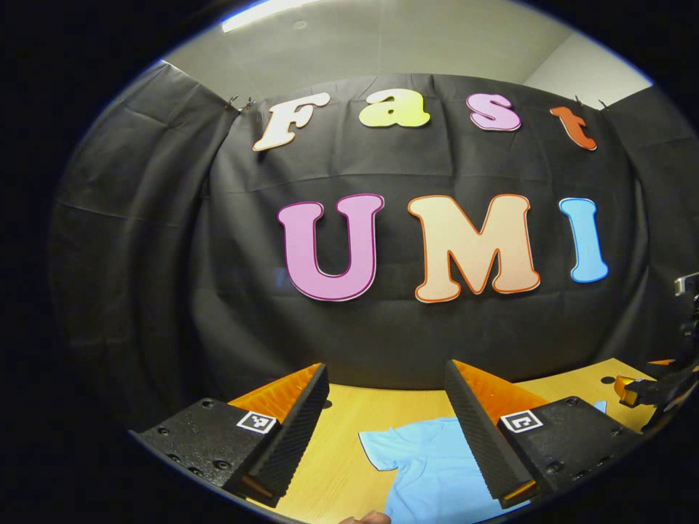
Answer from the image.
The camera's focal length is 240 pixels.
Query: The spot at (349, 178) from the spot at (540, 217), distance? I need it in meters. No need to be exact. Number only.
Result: 0.55
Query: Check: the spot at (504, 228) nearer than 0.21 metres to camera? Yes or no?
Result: No
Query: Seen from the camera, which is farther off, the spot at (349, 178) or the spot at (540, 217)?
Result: spot at (349, 178)
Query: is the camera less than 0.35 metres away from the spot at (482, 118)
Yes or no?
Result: No
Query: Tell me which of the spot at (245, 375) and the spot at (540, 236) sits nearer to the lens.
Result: spot at (540, 236)
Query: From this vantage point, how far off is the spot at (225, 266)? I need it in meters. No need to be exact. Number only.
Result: 0.73
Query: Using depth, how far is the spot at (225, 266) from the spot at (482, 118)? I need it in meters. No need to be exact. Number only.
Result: 1.05
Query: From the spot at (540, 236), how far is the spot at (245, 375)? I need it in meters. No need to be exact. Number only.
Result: 1.03
